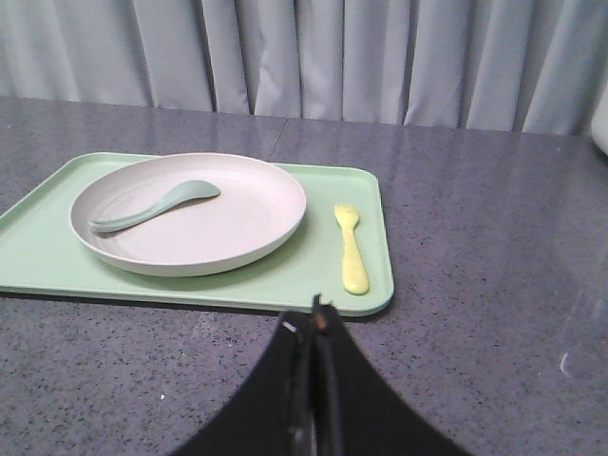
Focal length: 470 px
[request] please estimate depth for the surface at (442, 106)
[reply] 77.8 centimeters.
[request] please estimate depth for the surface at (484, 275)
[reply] 42.9 centimeters.
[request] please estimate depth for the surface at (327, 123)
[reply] 78.9 centimeters.
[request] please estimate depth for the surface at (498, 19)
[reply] 69.5 centimeters.
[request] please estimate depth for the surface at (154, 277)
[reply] 40.8 centimeters.
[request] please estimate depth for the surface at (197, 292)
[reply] 39.1 centimeters.
